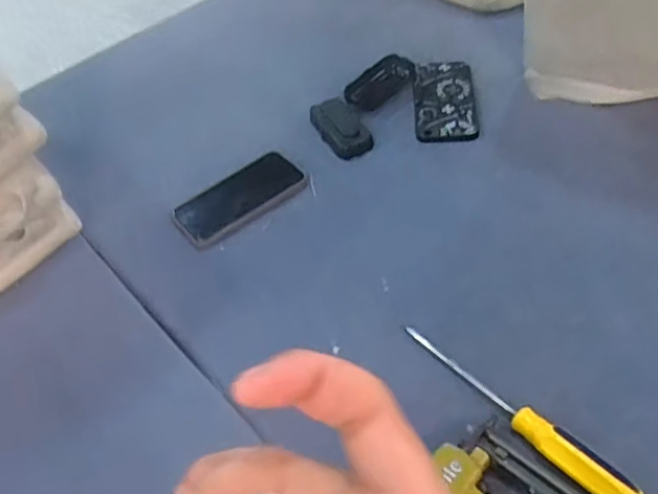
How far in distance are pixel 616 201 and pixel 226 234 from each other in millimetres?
448

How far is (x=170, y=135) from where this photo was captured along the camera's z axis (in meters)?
0.862

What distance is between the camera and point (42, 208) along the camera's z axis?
706 mm

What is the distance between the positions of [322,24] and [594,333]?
700 mm

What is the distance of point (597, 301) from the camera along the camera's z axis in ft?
2.056

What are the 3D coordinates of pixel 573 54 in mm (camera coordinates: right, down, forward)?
(295, -232, 777)

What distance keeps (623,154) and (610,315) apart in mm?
258

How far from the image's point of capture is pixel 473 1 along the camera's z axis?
1.042m

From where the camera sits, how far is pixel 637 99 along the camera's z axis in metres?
0.858

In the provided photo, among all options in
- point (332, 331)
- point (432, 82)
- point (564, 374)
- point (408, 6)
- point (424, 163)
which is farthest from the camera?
point (408, 6)

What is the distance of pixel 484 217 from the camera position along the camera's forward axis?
0.713 m

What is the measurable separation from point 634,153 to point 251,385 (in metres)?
0.729

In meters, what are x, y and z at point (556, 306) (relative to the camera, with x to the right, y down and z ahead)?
(0.222, 0.058, 0.629)

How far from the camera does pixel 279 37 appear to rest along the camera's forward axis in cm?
103.3

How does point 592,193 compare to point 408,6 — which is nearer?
point 592,193

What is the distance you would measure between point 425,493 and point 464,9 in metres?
0.998

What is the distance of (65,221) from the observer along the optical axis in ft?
2.471

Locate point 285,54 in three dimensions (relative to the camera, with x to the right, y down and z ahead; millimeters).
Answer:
(-66, -292, 978)

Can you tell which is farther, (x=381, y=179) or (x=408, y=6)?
(x=408, y=6)

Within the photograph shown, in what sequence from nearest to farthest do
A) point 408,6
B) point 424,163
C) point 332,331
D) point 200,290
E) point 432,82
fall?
point 332,331 → point 200,290 → point 424,163 → point 432,82 → point 408,6

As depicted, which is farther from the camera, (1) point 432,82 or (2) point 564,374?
(1) point 432,82

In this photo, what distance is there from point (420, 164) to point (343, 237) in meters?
0.147

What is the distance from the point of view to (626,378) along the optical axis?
0.589 meters
